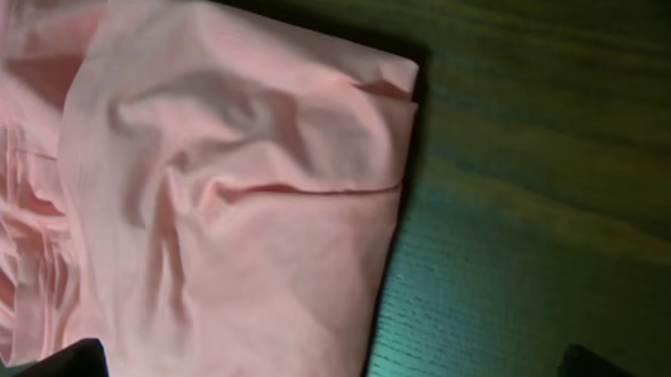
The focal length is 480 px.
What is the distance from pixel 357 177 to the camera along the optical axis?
201mm

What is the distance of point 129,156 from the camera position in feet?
0.739

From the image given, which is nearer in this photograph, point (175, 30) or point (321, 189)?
point (321, 189)

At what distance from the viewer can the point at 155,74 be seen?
225 mm

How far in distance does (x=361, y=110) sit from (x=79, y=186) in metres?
0.142

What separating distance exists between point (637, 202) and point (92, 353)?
0.205 meters

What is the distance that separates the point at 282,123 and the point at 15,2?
167mm

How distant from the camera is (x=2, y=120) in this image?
0.257 meters

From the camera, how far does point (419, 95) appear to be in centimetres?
21.9

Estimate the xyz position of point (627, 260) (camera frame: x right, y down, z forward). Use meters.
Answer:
(0.124, 0.031, 0.203)

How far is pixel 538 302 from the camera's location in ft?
0.712

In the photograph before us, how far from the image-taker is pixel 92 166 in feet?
0.756

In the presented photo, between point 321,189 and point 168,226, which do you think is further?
point 168,226

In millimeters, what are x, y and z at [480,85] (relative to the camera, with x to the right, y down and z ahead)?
(63, -45, 210)

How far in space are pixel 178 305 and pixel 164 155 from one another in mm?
74

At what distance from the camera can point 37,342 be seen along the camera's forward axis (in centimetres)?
27.8

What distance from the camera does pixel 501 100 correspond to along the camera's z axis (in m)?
0.209

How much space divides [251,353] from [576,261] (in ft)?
0.501

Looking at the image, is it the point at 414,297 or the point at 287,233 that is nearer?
the point at 287,233

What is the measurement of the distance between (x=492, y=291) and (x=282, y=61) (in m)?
0.141

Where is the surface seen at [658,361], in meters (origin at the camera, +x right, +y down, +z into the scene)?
(0.140, 0.075, 0.206)
